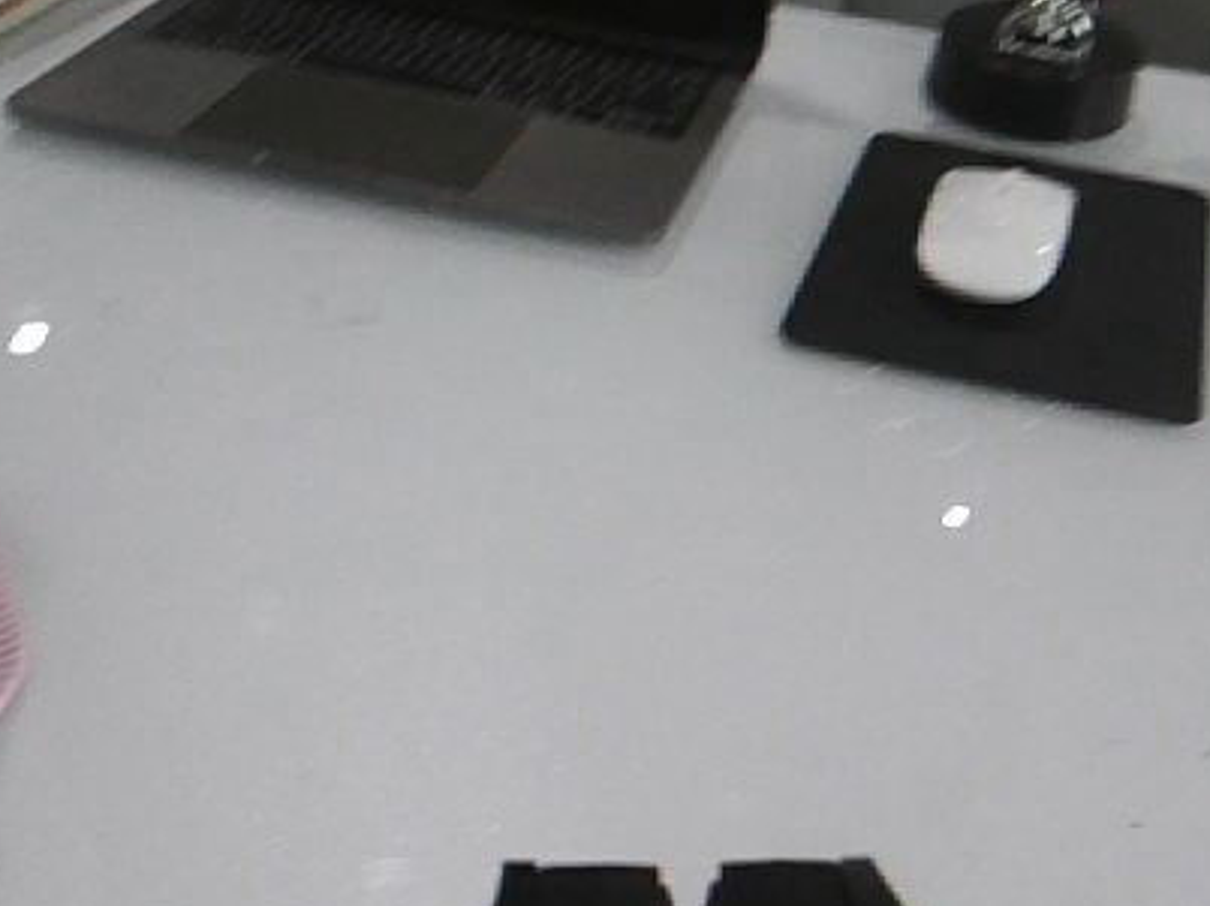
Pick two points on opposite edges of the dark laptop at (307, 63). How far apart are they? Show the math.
True span ≈ 33.5 cm
Endpoints: (61, 63), (753, 63)
Span in the image = 753 - 61 = 692 px
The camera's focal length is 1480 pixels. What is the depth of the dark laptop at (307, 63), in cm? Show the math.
Depth = focal length × true span / span in the image = 1480 × 33.5 / 692 = 71.6 cm
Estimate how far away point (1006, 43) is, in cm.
74.4
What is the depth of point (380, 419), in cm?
52.1
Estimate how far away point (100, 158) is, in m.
0.65
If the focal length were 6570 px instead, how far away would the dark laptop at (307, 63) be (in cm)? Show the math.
Depth = focal length × true span / span in the image = 6570 × 33.5 / 692 = 318.1 cm
